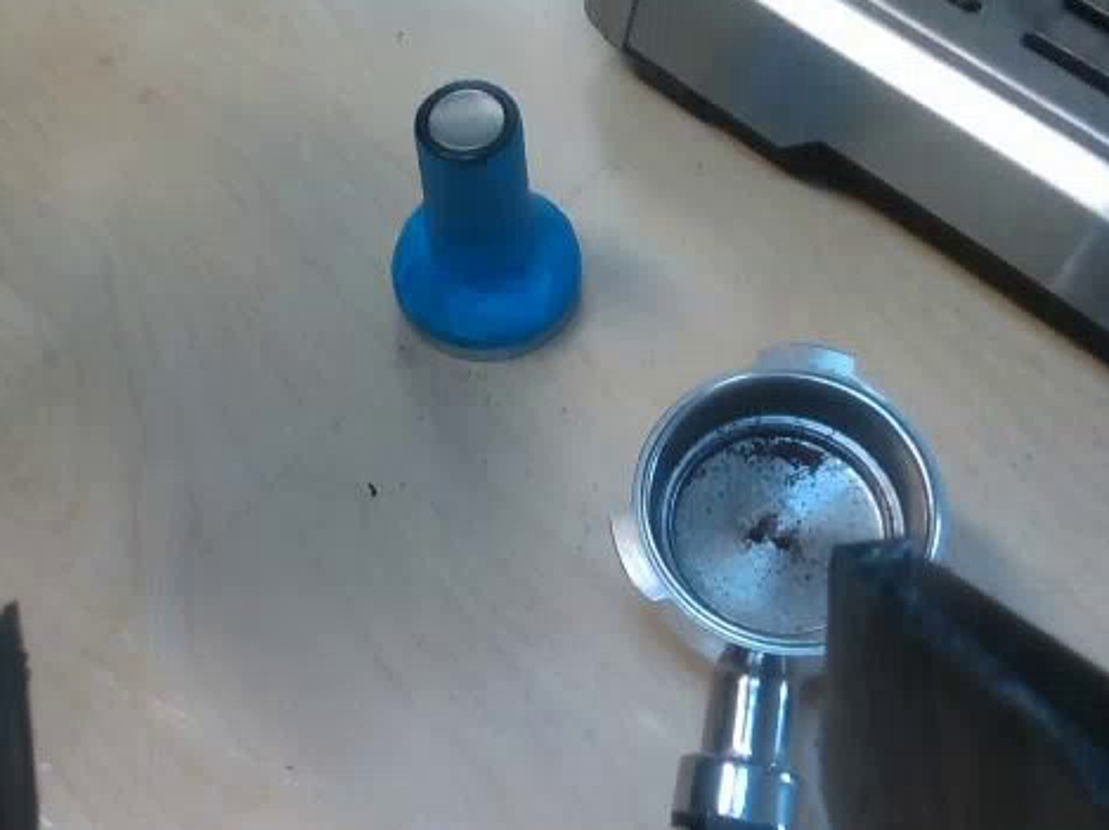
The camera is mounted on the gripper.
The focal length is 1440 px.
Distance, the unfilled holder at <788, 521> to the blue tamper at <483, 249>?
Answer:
10.3 centimetres
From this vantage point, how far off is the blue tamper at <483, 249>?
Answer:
Close to 35.9 centimetres.
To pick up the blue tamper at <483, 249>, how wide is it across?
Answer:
Probably around 4.3 centimetres.
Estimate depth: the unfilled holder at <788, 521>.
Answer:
About 30.2 centimetres from the camera.
